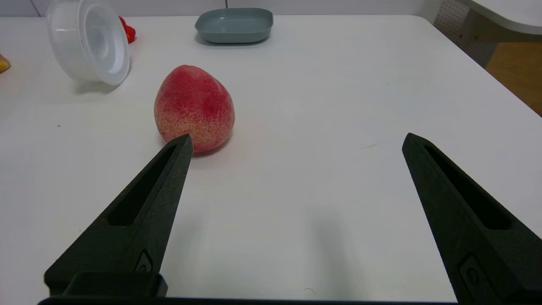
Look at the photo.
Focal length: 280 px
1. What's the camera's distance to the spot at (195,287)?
176 millimeters
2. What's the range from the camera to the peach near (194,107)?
220 millimeters
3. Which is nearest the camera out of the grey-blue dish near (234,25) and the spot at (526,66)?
the grey-blue dish near (234,25)
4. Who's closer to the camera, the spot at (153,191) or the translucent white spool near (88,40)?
the spot at (153,191)
